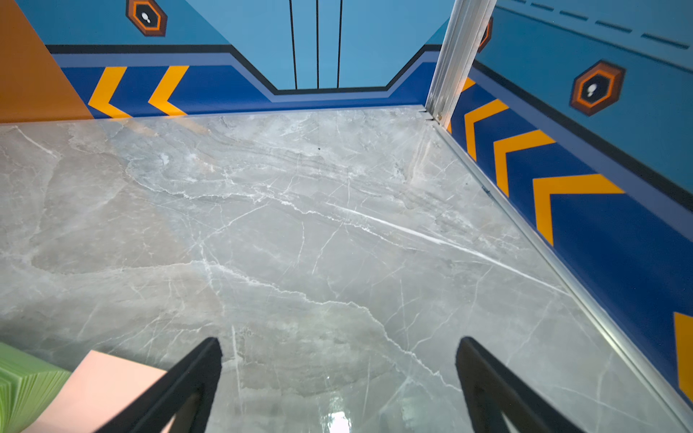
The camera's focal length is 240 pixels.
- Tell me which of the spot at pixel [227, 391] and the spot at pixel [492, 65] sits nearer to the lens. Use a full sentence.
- Of the spot at pixel [492, 65] and the spot at pixel [227, 391], the one nearer the lens is the spot at pixel [227, 391].
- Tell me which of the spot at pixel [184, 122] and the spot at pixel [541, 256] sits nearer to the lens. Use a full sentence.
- Of the spot at pixel [541, 256] and the spot at pixel [184, 122], the one nearer the lens is the spot at pixel [541, 256].
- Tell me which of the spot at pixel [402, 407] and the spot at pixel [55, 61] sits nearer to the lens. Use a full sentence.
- Of the spot at pixel [55, 61] and the spot at pixel [402, 407], the one nearer the lens is the spot at pixel [402, 407].
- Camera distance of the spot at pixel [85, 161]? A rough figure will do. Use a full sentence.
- The spot at pixel [85, 161] lies at roughly 29 centimeters from the camera.
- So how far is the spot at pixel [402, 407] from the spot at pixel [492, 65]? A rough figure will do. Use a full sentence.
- The straight-line distance between the spot at pixel [402, 407] and the spot at pixel [492, 65] is 42 centimeters.
